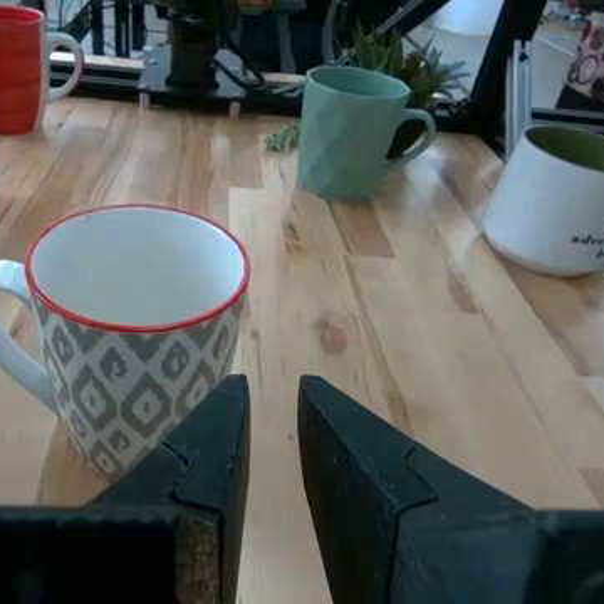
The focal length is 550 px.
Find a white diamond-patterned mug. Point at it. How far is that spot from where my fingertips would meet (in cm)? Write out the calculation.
Where the fingertips would meet: pixel (281, 402), depth ~ 11.0 cm
White diamond-patterned mug: pixel (131, 277), depth ~ 24.2 cm
Ahead = object depth - fingertip depth = 24.2 - 11.0 = 13.2 cm
Right of the fingertips ~ -5.4 cm
Down from the fingertips ~ -3.2 cm
Straight-line distance = sqrt(ahead**2 + right**2 + down**2) = sqrt(13.2**2 + (-5.4)**2 + (-3.2)**2) = 14.6 cm
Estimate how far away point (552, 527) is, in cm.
3.7
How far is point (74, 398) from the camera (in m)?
0.207
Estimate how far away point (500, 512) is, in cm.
5.7
